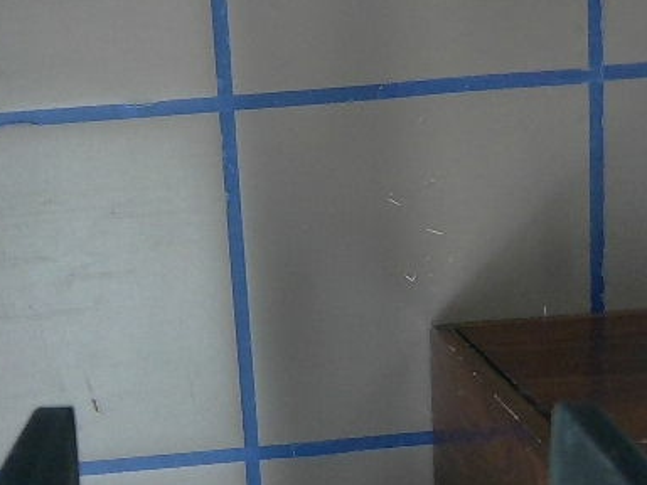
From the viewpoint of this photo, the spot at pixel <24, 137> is 48.6 centimetres away.
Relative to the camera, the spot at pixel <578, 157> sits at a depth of 53.2 centimetres.
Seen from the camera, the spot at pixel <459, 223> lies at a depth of 52.8 centimetres.
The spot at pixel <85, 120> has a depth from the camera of 48.9 centimetres.
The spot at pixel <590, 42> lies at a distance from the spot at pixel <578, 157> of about 7.5 centimetres.
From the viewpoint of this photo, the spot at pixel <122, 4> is 48.1 centimetres away.
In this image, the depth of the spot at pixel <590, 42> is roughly 52.2 centimetres.
